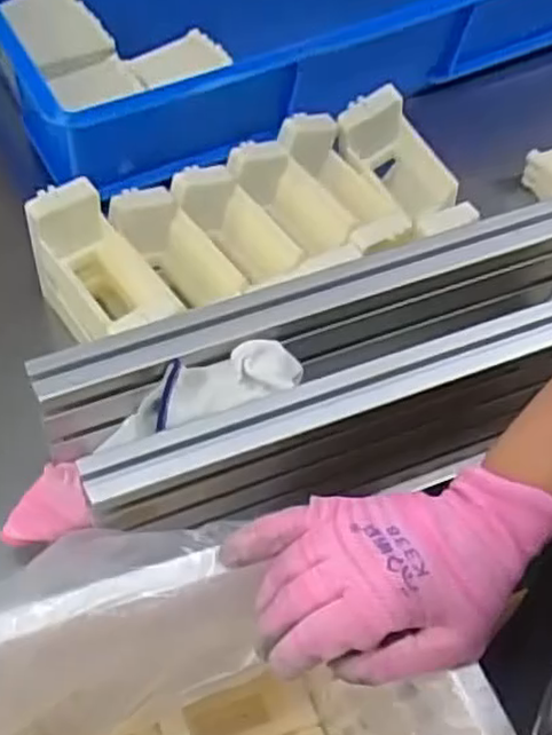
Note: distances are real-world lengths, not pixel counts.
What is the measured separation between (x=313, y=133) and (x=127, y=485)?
0.39 m

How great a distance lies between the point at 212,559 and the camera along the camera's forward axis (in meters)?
0.36

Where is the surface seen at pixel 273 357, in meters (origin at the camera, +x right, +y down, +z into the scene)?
(-0.003, -0.002, 0.449)

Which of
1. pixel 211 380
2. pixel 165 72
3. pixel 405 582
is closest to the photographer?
pixel 405 582

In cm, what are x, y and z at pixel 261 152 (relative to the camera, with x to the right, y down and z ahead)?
(-1.6, -15.9, 63.7)

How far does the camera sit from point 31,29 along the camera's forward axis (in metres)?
0.80

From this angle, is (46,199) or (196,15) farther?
(196,15)

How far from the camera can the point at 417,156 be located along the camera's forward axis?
71.1 centimetres

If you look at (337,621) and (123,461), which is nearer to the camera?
(337,621)

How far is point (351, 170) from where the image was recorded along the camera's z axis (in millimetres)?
690

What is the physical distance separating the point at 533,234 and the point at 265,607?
1.065 ft

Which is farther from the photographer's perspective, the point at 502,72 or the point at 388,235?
the point at 502,72

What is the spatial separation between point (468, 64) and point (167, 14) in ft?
1.25

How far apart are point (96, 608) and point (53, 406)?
133 mm

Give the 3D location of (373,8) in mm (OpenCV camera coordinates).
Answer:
(107, -410, 1034)

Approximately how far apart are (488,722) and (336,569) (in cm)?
10.1

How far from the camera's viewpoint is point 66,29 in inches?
31.68

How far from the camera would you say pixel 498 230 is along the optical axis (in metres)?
0.53

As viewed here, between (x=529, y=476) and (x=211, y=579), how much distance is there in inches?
6.29

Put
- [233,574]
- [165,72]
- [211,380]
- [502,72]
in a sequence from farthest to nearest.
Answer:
[502,72] > [165,72] > [211,380] > [233,574]

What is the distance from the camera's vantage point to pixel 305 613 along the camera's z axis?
33.2 cm

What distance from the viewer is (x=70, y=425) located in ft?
1.45

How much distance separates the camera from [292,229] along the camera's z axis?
681 millimetres
